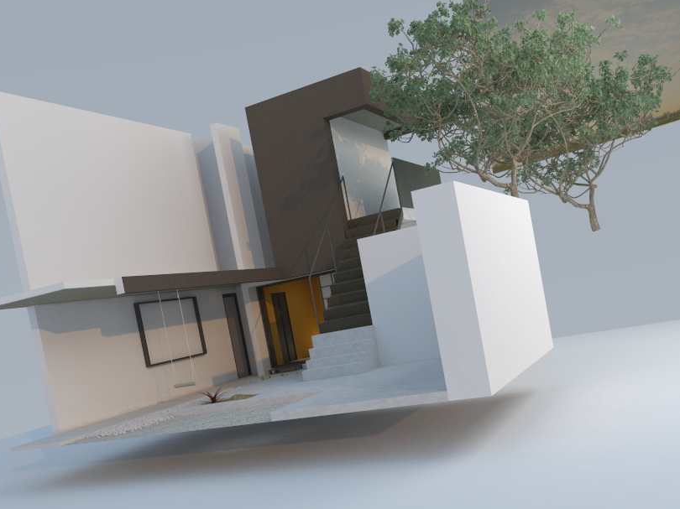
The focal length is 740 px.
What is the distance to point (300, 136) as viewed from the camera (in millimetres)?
15823

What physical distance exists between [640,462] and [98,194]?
36.0ft

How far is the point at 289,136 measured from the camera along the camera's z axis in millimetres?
15932

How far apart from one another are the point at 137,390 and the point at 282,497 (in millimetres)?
7087

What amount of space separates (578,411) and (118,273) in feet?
29.2

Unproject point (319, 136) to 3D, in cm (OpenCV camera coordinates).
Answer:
(-43, -241, 1564)

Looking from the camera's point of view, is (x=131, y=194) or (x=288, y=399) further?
(x=131, y=194)

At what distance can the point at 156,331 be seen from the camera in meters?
14.8

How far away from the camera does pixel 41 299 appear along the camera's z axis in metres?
11.4

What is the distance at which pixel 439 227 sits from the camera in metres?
8.21

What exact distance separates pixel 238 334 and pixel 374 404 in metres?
9.53

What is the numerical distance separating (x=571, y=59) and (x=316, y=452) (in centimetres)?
753

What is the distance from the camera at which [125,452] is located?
43.5 feet

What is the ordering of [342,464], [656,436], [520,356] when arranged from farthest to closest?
[520,356] > [342,464] > [656,436]

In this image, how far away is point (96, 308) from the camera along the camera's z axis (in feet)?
44.2

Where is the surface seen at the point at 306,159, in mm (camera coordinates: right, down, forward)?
(-713, -1953, 15770)

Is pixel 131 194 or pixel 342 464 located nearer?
pixel 342 464

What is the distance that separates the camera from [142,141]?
15.8 metres

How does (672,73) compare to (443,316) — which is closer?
(443,316)

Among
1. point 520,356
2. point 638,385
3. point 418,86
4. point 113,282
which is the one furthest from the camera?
point 418,86

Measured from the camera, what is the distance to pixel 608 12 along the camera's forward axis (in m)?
24.2

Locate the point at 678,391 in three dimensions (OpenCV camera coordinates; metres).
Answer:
(4.41, 1.78, 9.66)

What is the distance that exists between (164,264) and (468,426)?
26.9 ft
